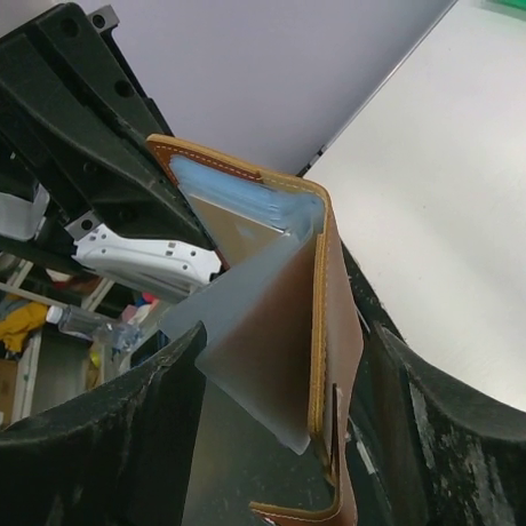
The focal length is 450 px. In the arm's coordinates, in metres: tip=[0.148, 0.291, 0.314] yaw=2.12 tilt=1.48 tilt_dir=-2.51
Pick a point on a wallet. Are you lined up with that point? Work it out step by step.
Wallet: pixel (278, 317)
Where the gripper would land, going straight down: (287, 336)
Offset right in the picture ≈ 0.005 m
Offset up in the picture ≈ 0.001 m
Picture right, in the arm's axes = (cos(yaw), sin(yaw)) = (cos(2.12), sin(2.12)) = (-0.522, 0.853)
Picture up, in the arm's axes = (-sin(yaw), cos(yaw)) = (-0.853, -0.522)
Move = offset right * picture right + offset up * picture up = 0.005 * (-0.522, 0.853) + 0.001 * (-0.853, -0.522) = (-0.003, 0.004) m
Target = tip + move = (0.148, 0.291) + (-0.003, 0.004) = (0.145, 0.295) m
Distance to move = sqrt((-0.003)^2 + 0.004^2) = 0.005 m
Lined up (within 0.02 m)? 0.005 < 0.02, so yes
